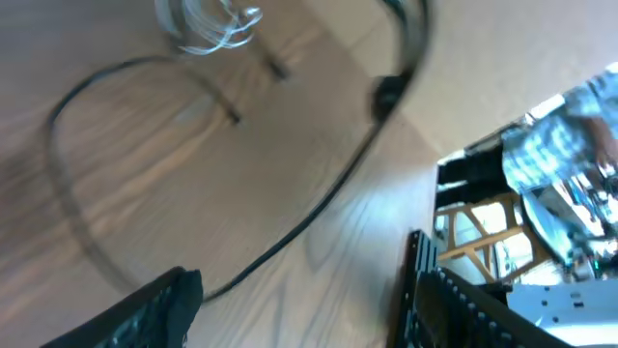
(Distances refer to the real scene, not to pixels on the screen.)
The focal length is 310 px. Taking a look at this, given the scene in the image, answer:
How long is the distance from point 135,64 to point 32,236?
22.8 cm

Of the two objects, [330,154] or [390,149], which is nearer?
[330,154]

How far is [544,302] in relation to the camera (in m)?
0.35

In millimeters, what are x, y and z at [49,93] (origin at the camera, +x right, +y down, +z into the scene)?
(-257, -80, 304)

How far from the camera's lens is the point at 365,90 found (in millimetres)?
779

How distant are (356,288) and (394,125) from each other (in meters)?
0.47

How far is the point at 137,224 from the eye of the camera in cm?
30.5

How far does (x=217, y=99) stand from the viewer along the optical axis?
446 mm

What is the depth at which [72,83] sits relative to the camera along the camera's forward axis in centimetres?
32.3

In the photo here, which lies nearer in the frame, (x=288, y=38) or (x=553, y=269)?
(x=288, y=38)

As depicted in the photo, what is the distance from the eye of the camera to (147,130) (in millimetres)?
354

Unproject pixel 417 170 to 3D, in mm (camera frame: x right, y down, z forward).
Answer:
(262, -9, 774)

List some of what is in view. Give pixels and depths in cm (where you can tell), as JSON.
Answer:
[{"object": "black cable", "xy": [319, 207]}, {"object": "blurred whitish coil", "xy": [208, 30], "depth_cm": 49.7}]

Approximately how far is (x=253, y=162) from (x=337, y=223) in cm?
16.5

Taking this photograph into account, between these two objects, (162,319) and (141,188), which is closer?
(162,319)

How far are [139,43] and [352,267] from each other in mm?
426

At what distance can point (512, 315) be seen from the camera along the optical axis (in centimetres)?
6.6

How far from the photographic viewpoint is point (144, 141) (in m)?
0.35
